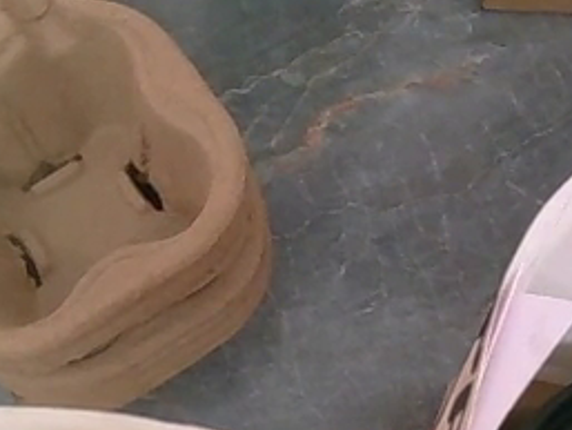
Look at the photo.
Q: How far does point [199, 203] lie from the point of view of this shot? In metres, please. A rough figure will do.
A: 0.27
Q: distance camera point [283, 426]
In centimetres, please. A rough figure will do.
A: 34
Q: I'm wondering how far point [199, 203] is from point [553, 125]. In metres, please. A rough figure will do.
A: 0.19
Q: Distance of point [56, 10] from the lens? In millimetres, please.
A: 287
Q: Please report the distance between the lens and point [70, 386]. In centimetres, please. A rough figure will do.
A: 27
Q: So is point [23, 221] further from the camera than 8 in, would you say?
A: Yes
